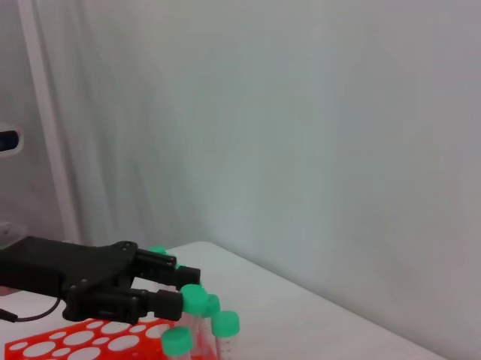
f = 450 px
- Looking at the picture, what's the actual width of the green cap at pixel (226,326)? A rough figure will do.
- around 0.02 m
